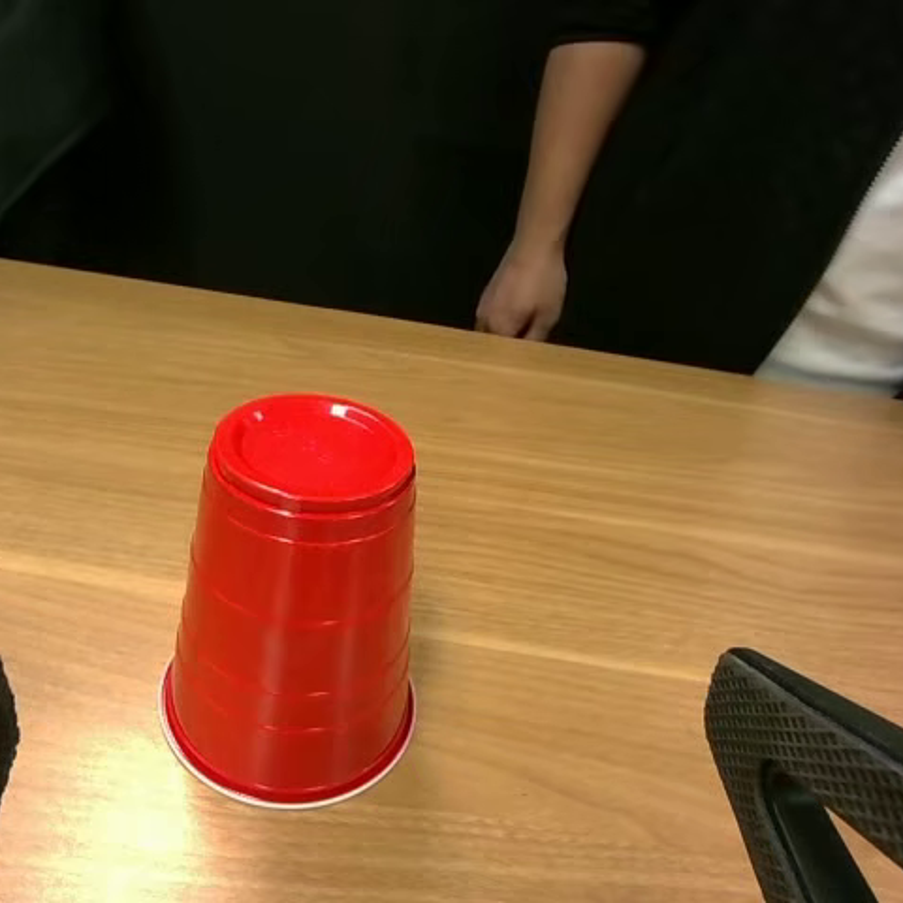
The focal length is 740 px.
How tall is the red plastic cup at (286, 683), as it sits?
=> 116 mm
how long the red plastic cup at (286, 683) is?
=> 136 mm
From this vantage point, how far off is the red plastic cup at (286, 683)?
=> 221 mm
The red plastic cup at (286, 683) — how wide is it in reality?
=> 70 mm
